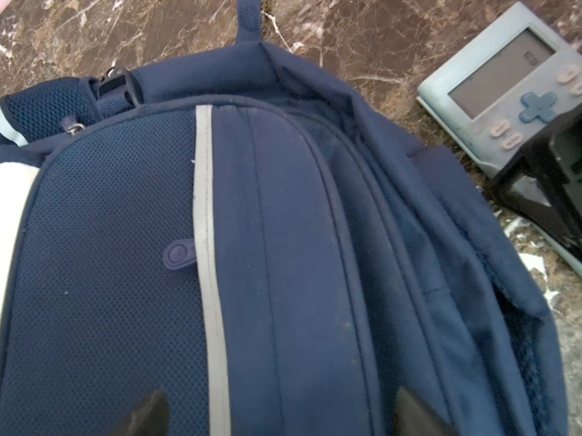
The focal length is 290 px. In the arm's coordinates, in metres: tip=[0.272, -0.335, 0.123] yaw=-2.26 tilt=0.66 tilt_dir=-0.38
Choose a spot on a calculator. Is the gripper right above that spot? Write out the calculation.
Calculator: at (500, 89)
Spot straight below the gripper: (280, 400)
Error right in the picture ≈ 0.128 m
Error up in the picture ≈ 0.155 m
Picture right, in the arm's axes = (cos(yaw), sin(yaw)) = (cos(-2.26), sin(-2.26)) = (-0.636, -0.772)
Picture up, in the arm's axes = (-sin(yaw), cos(yaw)) = (0.772, -0.636)
Move = error right × picture right + error up × picture up = 0.128 × (-0.636, -0.772) + 0.155 × (0.772, -0.636) = (0.038, -0.197) m
Target = tip + move = (0.272, -0.335) + (0.038, -0.197) = (0.310, -0.532) m
Distance to move = √(0.038² + (-0.197)²) = 0.201 m
Lined up (within 0.02 m)? 0.201 ≥ 0.02, so no
